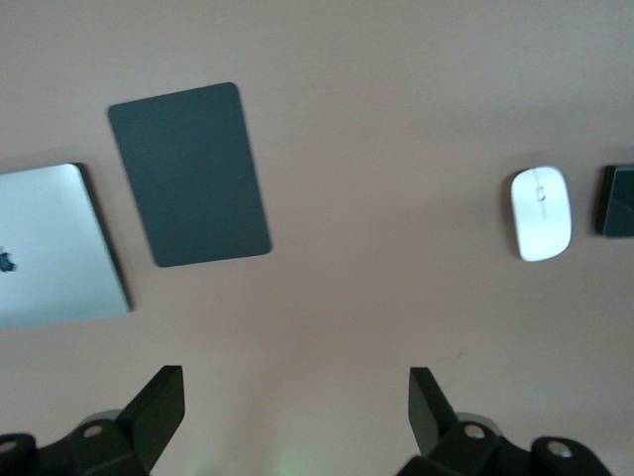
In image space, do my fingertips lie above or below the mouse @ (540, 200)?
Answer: below
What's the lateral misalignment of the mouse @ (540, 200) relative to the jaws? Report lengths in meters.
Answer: right 0.255 m
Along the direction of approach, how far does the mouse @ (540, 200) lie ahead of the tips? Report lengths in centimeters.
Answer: 26.9 cm
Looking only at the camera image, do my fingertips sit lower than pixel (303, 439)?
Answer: no
